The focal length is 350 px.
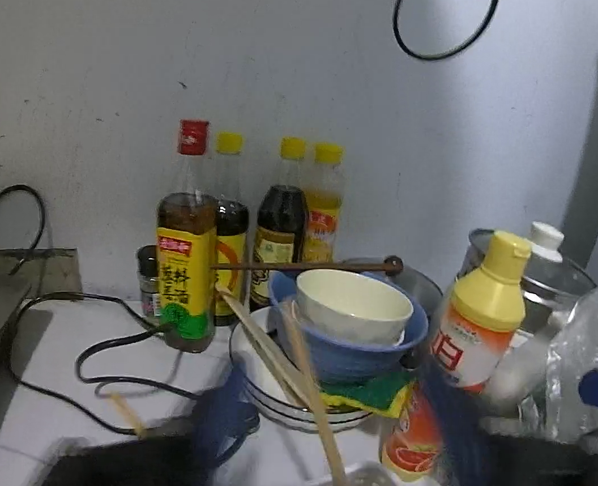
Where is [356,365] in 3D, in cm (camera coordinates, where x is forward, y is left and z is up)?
(28.4, -4.9, -10.6)

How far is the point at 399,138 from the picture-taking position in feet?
1.599

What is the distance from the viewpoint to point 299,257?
44.6 cm

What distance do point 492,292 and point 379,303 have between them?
171 mm

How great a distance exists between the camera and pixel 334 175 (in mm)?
450

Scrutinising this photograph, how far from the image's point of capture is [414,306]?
1.181 ft

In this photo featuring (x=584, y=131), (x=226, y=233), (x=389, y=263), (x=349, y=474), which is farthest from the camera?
(x=584, y=131)

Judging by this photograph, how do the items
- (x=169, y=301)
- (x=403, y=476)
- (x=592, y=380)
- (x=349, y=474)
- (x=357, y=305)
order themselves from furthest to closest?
(x=169, y=301) > (x=357, y=305) > (x=403, y=476) > (x=349, y=474) > (x=592, y=380)

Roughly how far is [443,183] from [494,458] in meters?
0.542

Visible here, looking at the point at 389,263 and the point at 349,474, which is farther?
the point at 389,263

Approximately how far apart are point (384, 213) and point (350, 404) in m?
0.330

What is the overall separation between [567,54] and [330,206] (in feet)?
2.048

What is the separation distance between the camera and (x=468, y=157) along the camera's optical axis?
0.529m

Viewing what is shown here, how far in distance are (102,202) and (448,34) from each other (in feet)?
1.841

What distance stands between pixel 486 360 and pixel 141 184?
1.422 ft

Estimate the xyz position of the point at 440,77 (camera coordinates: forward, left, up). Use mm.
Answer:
(461, -210, 261)

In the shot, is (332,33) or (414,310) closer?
(414,310)

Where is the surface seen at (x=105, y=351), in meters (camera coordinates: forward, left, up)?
(0.362, 0.240, -0.126)

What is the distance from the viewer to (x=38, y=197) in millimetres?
380

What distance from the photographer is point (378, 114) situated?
0.466 m

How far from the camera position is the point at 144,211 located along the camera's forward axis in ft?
1.440

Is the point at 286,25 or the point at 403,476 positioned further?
the point at 286,25

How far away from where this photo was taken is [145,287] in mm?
392
